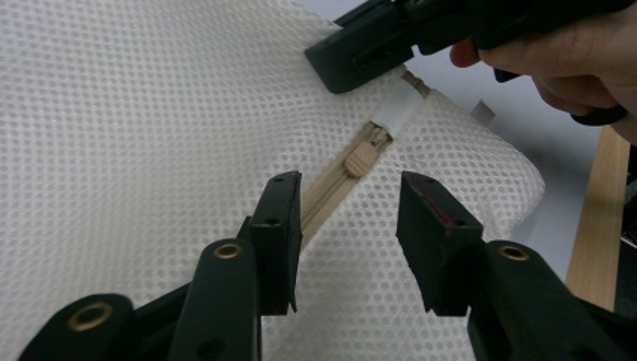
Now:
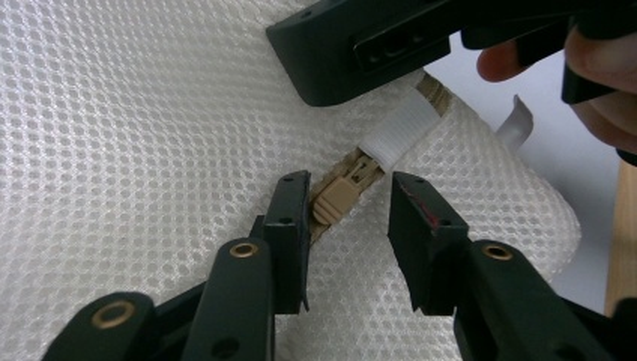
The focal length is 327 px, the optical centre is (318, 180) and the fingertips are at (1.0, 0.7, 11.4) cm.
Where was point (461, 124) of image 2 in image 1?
[441, 104]
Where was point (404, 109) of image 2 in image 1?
[398, 91]
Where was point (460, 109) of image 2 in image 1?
[437, 94]
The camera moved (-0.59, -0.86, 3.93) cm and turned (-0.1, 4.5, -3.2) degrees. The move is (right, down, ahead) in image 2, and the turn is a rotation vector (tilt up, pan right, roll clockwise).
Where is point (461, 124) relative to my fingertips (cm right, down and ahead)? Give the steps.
In image 1: (441, 104)
Lens distortion: small
Corrected for the turn = (441, 104) rotated by (0.1, -4.5, 3.2) degrees = (416, 112)
Shift in x = 416 - 461 = -45 px
Pixels from centre = 416 - 318 = 98 px
Depth = (focal length × move right - pixels from centre × move ahead) / shift = (327 × (-0.59) - 98 × 3.93) / (-45) = (-192.93 - 385.14) / (-45) = -578.07 / (-45) = 12.8 cm
Right of the camera = (x - centre x) × depth / focal length = (461 - 318) × 12.8 / 327 = 5.6 cm
Down from the camera = (y - centre y) × depth / focal length = (124 - 180) × 12.8 / 327 = -2.2 cm
From the fingertips = (right, down, depth) - fingertips = (5.6, -2.2, 12.8) - (1.0, 0.7, 11.4) = (4.6, -2.9, 1.4) cm
Between the fingers? no
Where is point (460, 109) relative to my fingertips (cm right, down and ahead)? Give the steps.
In image 1: (437, 94)
Lens distortion: small
Corrected for the turn = (437, 94) rotated by (0.1, -4.5, 3.2) degrees = (413, 101)
Shift in x = 413 - 460 = -47 px
Pixels from centre = 413 - 318 = 95 px
Depth = (focal length × move right - pixels from centre × move ahead) / shift = (327 × (-0.59) - 95 × 3.93) / (-47) = (-192.93 - 373.35) / (-47) = -566.28 / (-47) = 12.0 cm
Right of the camera = (x - centre x) × depth / focal length = (460 - 318) × 12.0 / 327 = 5.2 cm
Down from the camera = (y - centre y) × depth / focal length = (109 - 180) × 12.0 / 327 = -2.6 cm
From the fingertips = (right, down, depth) - fingertips = (5.2, -2.6, 12.0) - (1.0, 0.7, 11.4) = (4.2, -3.3, 0.6) cm
Between the fingers? no
